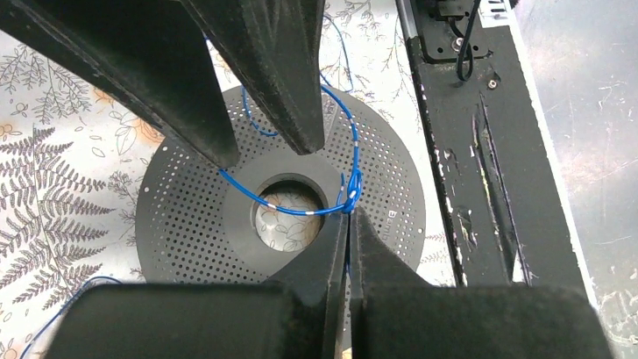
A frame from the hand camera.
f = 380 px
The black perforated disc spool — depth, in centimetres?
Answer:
about 24.8cm
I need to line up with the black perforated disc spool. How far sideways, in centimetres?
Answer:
10.1cm to the left
